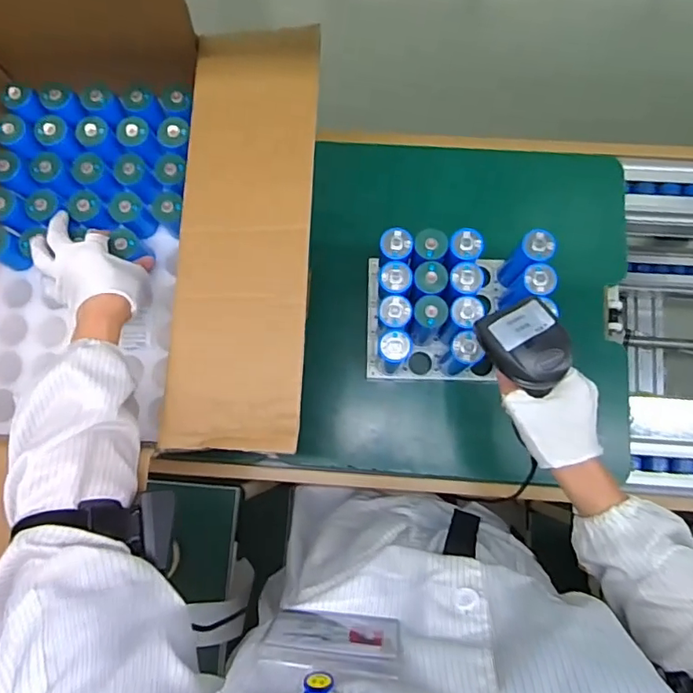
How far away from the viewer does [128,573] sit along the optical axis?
0.389 m

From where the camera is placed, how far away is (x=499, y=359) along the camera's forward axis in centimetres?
48.3

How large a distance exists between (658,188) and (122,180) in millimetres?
805

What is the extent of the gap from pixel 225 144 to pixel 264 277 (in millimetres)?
163

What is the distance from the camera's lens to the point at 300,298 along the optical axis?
0.527 metres

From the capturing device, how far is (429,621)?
1.356ft

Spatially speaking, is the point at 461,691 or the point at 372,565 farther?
the point at 372,565

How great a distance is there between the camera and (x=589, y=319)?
31.74 inches

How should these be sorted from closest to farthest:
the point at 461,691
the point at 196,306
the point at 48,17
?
the point at 461,691, the point at 196,306, the point at 48,17

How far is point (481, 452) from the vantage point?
0.799m

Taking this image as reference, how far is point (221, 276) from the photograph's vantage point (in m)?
0.554

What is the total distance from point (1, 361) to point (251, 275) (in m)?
0.366

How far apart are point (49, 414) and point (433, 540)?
392 mm

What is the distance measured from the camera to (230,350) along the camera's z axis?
0.533m

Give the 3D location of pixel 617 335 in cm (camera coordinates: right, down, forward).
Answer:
(44.5, -1.7, 87.0)

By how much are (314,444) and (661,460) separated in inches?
19.57

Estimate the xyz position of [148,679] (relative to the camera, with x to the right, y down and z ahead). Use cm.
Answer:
(-12.0, 20.2, 32.3)

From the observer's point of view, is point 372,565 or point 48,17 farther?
point 48,17

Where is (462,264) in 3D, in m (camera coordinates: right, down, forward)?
(0.139, -0.099, 0.640)

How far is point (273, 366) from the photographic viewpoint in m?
0.520

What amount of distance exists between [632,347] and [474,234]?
849mm

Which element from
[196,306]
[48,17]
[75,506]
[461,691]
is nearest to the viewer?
[461,691]

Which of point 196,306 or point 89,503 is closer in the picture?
point 89,503
